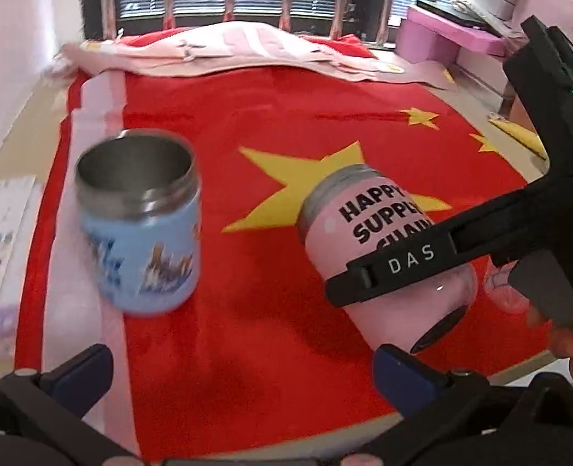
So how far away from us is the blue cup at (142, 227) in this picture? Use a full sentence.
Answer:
The estimated depth of the blue cup at (142, 227) from the camera is 22.6 cm.
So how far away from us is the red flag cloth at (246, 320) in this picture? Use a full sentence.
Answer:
The estimated depth of the red flag cloth at (246, 320) from the camera is 29.9 cm.
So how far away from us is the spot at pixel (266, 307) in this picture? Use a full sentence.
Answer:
The estimated depth of the spot at pixel (266, 307) from the camera is 30.9 cm.
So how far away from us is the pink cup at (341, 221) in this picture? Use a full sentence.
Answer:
The estimated depth of the pink cup at (341, 221) from the camera is 24.3 cm.
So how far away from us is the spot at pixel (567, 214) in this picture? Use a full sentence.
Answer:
The estimated depth of the spot at pixel (567, 214) from the camera is 13.2 cm.
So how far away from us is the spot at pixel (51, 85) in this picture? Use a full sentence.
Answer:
The estimated depth of the spot at pixel (51, 85) from the camera is 60.6 cm.
